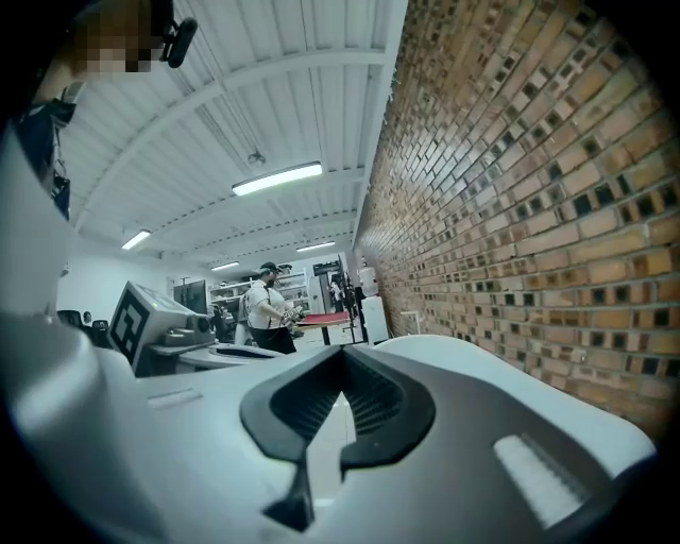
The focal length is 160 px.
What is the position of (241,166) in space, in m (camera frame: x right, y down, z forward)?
(-1.435, -1.429, 1.803)

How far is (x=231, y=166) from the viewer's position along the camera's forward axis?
5.695ft

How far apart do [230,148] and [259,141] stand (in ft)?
1.270

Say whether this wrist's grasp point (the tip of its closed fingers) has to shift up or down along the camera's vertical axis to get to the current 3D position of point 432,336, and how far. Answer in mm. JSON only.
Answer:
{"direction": "down", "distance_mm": 362}

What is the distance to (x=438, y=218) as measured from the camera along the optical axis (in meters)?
0.865

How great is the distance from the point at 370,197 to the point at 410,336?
6.460ft

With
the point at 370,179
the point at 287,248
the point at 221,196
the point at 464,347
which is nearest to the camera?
the point at 464,347

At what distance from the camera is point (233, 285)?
445.9 cm

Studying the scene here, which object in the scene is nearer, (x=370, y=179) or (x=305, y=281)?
(x=370, y=179)

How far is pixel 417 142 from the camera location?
83.4 centimetres

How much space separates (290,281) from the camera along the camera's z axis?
4.272 meters

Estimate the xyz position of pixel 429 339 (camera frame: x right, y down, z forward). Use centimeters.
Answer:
(51.9, 43.3, 86.6)

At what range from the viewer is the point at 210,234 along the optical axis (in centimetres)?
332.7

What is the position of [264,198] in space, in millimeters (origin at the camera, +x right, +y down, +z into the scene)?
(-1353, -1185, 2424)

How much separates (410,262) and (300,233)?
3.429 meters

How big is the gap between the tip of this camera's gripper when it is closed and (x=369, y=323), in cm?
235.0

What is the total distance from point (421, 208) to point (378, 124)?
1043mm

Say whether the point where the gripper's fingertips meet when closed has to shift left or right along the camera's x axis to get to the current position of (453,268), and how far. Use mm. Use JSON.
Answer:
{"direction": "right", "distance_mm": 629}

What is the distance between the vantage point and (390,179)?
1.393 meters

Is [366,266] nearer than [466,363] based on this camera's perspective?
No

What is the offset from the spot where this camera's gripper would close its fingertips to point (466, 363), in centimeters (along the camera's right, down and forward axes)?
(63.6, 43.8, 52.9)

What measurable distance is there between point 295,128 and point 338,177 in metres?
1.036

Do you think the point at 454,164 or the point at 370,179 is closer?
the point at 454,164

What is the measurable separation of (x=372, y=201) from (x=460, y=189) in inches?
64.01

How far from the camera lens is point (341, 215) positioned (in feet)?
12.696

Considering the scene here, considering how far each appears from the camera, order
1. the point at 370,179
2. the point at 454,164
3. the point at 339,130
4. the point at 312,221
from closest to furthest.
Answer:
the point at 454,164 < the point at 339,130 < the point at 370,179 < the point at 312,221

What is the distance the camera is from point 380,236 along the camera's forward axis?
2129 mm
